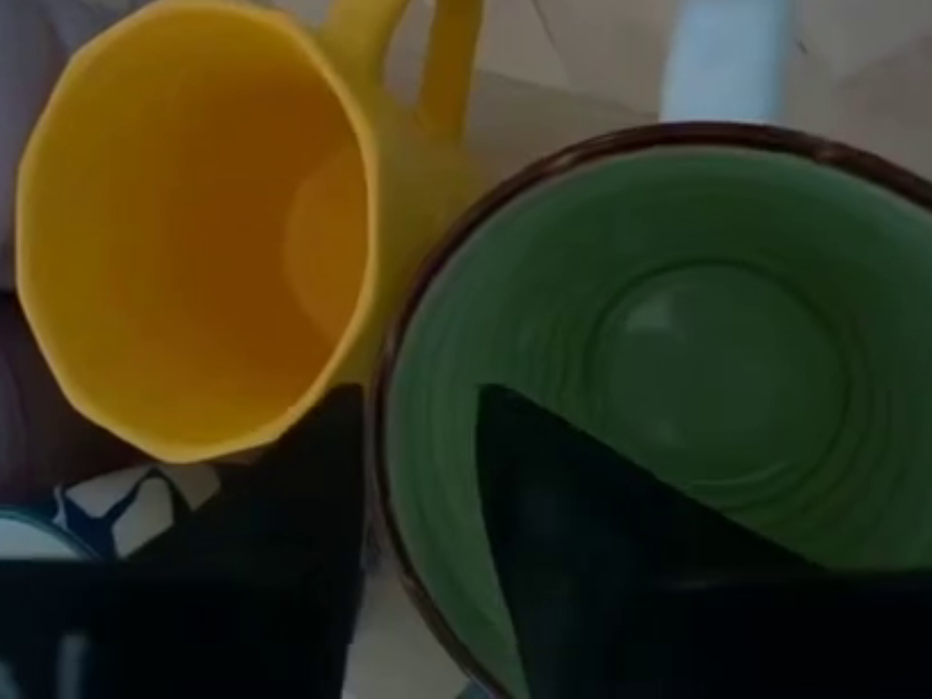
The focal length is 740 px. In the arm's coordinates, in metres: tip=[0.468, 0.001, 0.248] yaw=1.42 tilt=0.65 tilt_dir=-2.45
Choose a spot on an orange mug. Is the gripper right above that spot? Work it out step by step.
Orange mug: pixel (213, 220)
Where the gripper would land: (436, 423)
Gap right in the picture: about -0.088 m
Gap up in the picture: about 0.046 m
Picture right, in the arm's axes = (cos(yaw), sin(yaw)) = (cos(1.42), sin(1.42)) = (0.150, 0.989)
Picture up, in the arm's axes = (-sin(yaw), cos(yaw)) = (-0.989, 0.150)
Move = gap right * picture right + gap up * picture up = -0.088 * (0.150, 0.989) + 0.046 * (-0.989, 0.150) = (-0.059, -0.080) m
New position = tip + move = (0.468, 0.001) + (-0.059, -0.080) = (0.409, -0.079) m
Length of the move = sqrt((-0.059)^2 + (-0.080)^2) = 0.099 m
Lined up (within 0.02 m)? 0.099 >= 0.02, so no
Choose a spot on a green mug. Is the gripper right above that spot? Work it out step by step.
Green mug: pixel (738, 368)
Where the gripper would land: (436, 423)
Gap right in the picture: about 0.038 m
Gap up in the picture: about 0.008 m
Picture right, in the arm's axes = (cos(yaw), sin(yaw)) = (cos(1.42), sin(1.42)) = (0.150, 0.989)
Picture up, in the arm's axes = (-sin(yaw), cos(yaw)) = (-0.989, 0.150)
Move = gap right * picture right + gap up * picture up = 0.038 * (0.150, 0.989) + 0.008 * (-0.989, 0.150) = (-0.002, 0.039) m
New position = tip + move = (0.468, 0.001) + (-0.002, 0.039) = (0.466, 0.040) m
Length of the move = sqrt((-0.002)^2 + 0.039^2) = 0.039 m
Lined up (within 0.02 m)? 0.039 >= 0.02, so no
